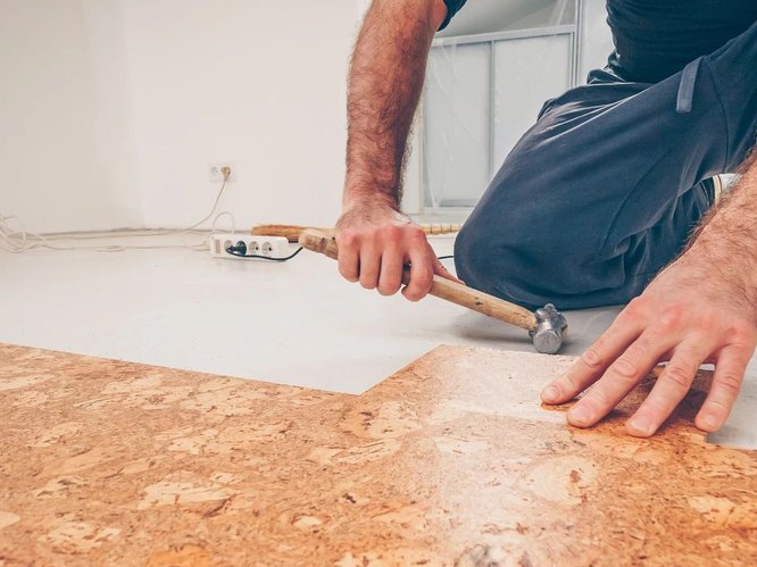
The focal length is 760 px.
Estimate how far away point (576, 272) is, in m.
0.844
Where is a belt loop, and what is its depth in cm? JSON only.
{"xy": [688, 86], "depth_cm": 74.0}
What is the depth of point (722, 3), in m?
0.759
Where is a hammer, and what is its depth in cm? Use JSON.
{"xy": [476, 300], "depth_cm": 69.3}
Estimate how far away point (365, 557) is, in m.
0.372
